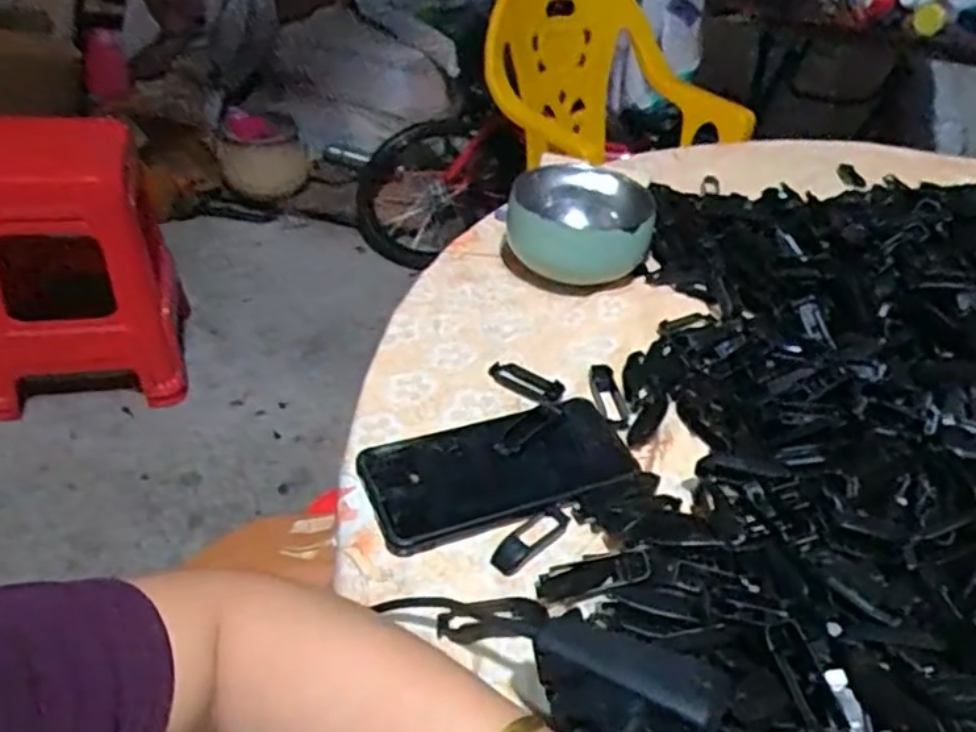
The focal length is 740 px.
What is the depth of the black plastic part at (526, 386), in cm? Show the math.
Opposite edges: (488, 368), (562, 398)
True size parallel to the image plane ≈ 5.6 cm
Size in pixels = √((562 − 488)² + (398 − 368)²) = 80 px
Distance = focal length × true size / size in pixels = 740 × 5.6 / 80 = 51.8 cm
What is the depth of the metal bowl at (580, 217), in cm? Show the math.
Opposite edges: (506, 222), (655, 222)
True size parallel to the image plane ≈ 12.9 cm
Size in pixels = 655 − 506 = 149 px
Distance = focal length × true size / size in pixels = 740 × 12.9 / 149 = 64.1 cm
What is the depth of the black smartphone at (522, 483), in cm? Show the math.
Opposite edges: (371, 508), (616, 429)
True size parallel to the image plane ≈ 15.9 cm
Size in pixels = √((616 − 371)² + (508 − 429)²) = 257 px
Distance = focal length × true size / size in pixels = 740 × 15.9 / 257 = 45.8 cm
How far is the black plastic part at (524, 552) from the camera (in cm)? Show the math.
Opposite edges: (493, 567), (563, 511)
True size parallel to the image plane ≈ 5.1 cm
Size in pixels = √((563 − 493)² + (567 − 511)²) = 90 px
Distance = focal length × true size / size in pixels = 740 × 5.1 / 90 = 41.9 cm
